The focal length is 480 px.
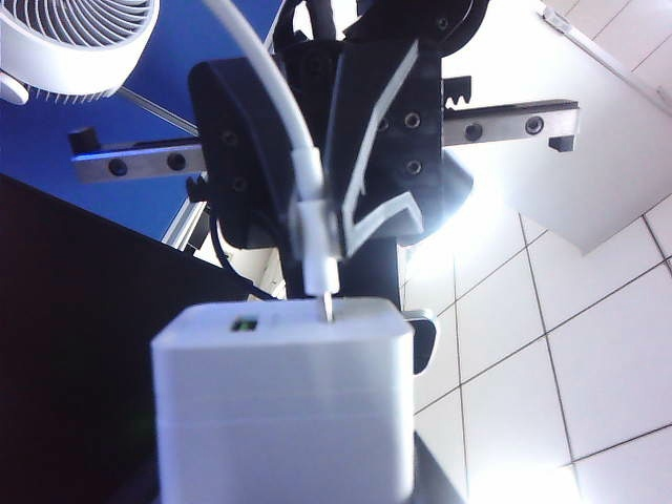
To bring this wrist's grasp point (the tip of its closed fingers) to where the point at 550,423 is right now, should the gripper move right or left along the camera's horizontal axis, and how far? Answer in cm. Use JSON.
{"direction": "right", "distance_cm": 101.7}

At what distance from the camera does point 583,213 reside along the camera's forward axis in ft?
8.830

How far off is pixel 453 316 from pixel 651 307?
1.461m

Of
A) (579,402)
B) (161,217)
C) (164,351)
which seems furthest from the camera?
(579,402)

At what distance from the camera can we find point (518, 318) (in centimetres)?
287.2

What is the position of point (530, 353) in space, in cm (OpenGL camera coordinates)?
(104.6, -57.0, -265.8)

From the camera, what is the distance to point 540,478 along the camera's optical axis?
2.222m

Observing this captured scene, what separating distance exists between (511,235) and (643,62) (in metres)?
1.282

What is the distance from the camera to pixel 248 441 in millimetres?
80

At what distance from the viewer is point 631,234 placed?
96.71 inches

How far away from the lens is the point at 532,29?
7.817ft

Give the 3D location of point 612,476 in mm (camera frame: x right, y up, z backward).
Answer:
(1099, -917, -1943)

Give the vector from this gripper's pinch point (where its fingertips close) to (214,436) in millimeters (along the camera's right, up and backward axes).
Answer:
(-12, 6, 16)

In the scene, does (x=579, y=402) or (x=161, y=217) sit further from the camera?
(x=579, y=402)

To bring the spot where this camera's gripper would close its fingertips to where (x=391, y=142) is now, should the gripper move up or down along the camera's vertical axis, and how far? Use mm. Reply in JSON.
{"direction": "up", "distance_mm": 75}

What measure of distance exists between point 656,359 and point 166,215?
6.905 ft

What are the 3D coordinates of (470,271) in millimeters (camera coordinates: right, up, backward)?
(959, -156, -3553)

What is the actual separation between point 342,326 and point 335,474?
25 millimetres

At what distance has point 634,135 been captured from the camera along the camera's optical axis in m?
2.404

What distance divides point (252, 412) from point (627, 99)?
2.783 meters

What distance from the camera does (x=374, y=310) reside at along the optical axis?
0.095 meters

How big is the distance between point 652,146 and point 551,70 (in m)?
0.626

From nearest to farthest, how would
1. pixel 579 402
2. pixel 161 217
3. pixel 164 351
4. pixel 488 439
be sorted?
pixel 164 351, pixel 161 217, pixel 579 402, pixel 488 439

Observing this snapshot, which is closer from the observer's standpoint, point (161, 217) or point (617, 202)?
point (161, 217)

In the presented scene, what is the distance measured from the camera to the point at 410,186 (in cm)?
17.0

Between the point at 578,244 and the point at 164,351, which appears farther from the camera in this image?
the point at 578,244

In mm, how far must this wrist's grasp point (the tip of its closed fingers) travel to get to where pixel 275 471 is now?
15
